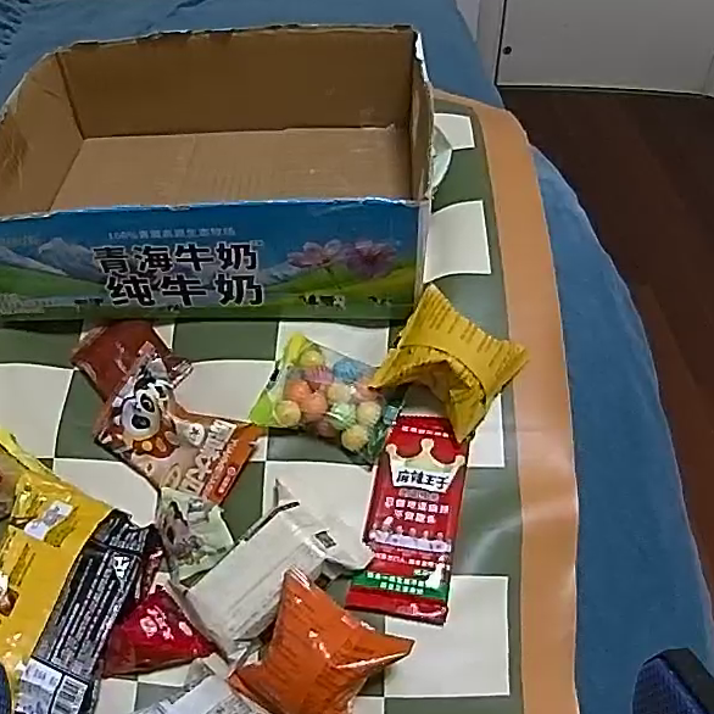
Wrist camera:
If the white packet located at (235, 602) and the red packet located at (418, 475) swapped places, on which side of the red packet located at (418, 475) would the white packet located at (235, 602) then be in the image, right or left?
right

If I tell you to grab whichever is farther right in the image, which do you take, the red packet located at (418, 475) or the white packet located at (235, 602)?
the red packet

